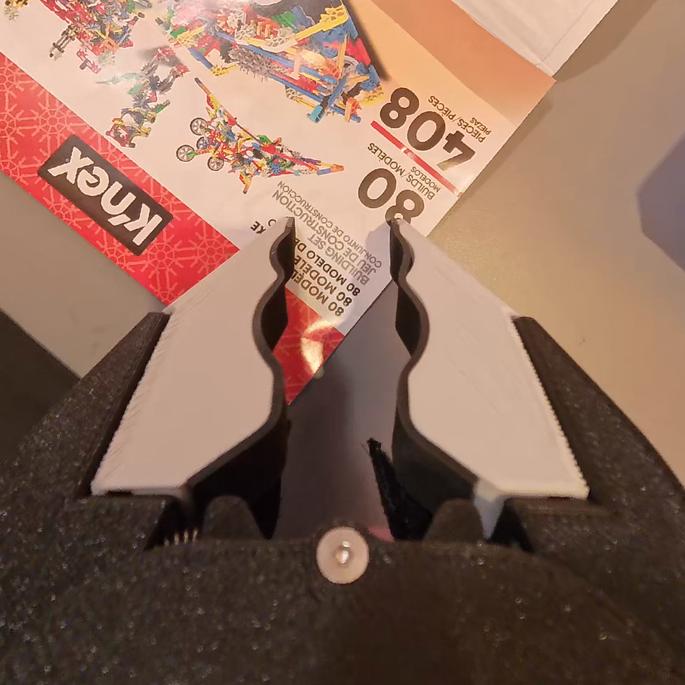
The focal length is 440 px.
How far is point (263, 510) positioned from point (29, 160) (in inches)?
5.63

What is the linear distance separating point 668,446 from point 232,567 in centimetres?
16.3

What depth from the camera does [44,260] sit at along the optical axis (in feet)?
0.492

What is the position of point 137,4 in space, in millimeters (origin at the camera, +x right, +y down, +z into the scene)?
(-71, -118, 137)

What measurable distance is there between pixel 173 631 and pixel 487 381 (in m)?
0.057

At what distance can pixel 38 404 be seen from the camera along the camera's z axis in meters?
0.143

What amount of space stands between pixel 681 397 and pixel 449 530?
141mm

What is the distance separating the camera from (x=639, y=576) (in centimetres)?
5.9

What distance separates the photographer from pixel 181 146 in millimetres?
144

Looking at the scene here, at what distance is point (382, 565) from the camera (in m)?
0.056

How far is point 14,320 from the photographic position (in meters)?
0.152

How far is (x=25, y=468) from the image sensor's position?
0.224ft

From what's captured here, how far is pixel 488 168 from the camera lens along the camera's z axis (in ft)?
0.486

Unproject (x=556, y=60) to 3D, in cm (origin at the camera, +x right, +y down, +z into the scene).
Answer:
(7.6, -10.1, 14.2)

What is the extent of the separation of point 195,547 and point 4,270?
144 millimetres

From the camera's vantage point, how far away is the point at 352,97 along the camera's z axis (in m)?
0.142

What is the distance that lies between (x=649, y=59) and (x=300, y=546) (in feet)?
0.629

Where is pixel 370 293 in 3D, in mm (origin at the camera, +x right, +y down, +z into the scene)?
(10, -18, 152)
